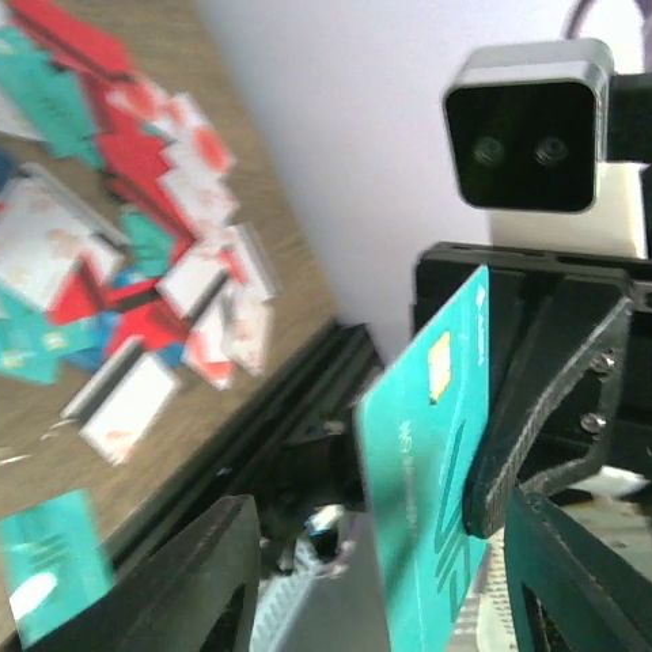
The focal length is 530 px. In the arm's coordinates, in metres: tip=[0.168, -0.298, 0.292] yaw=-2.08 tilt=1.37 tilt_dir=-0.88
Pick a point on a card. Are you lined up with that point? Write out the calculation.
Card: at (435, 462)
Spot straight below the gripper: (382, 524)
Error right in the picture ≈ 0.002 m
Error up in the picture ≈ 0.010 m
Picture right, in the arm's axes = (cos(yaw), sin(yaw)) = (cos(-2.08), sin(-2.08)) = (-0.487, -0.873)
Picture up, in the arm's axes = (-sin(yaw), cos(yaw)) = (0.873, -0.487)
Move = error right × picture right + error up × picture up = 0.002 × (-0.487, -0.873) + 0.010 × (0.873, -0.487) = (0.008, -0.007) m
Target = tip + move = (0.168, -0.298) + (0.008, -0.007) = (0.176, -0.305) m
Length of the move = √(0.008² + (-0.007)²) = 0.011 m
Lined up (within 0.02 m)? 0.011 < 0.02, so yes
